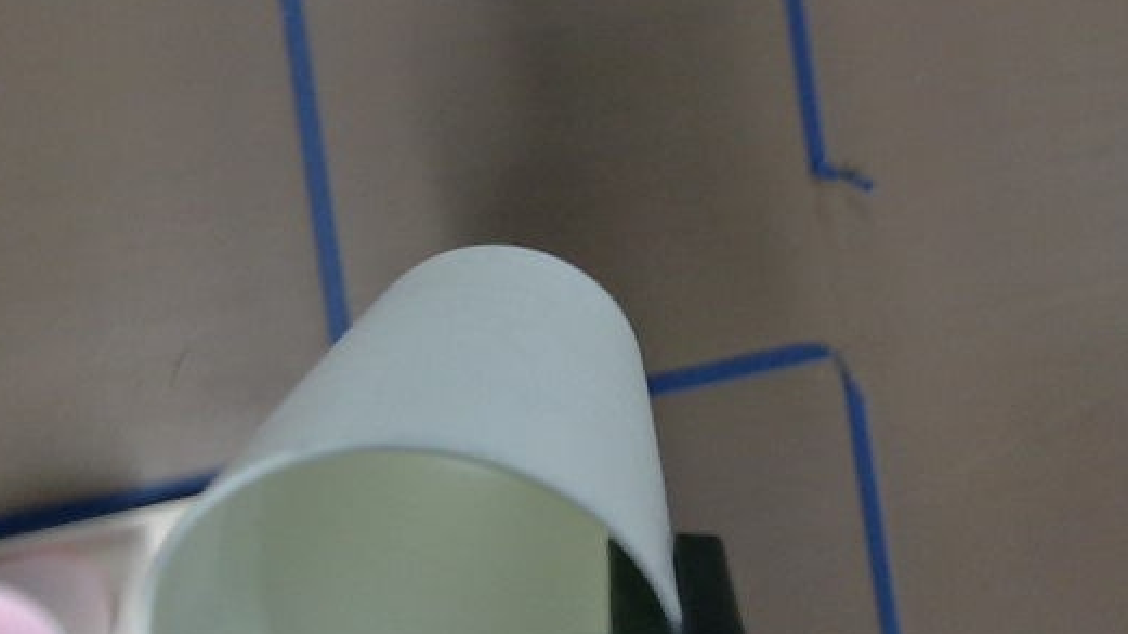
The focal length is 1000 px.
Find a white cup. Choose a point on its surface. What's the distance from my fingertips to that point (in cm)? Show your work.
Where the fingertips would meet: pixel (678, 595), depth ≈ 16.0 cm
White cup: pixel (410, 529), depth ≈ 19.1 cm
Ahead = object depth - fingertip depth = 19.1 - 16.0 = 3.1 cm
Right of the fingertips ≈ -4.9 cm
Down from the fingertips ≈ -0.2 cm
Distance = √(ahead² + right² + down²) = √(3.1² + (-4.9)² + (-0.2)²) = 5.8 cm
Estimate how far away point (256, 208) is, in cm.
45.3
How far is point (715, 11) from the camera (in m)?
0.497
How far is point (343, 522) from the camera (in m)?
0.186
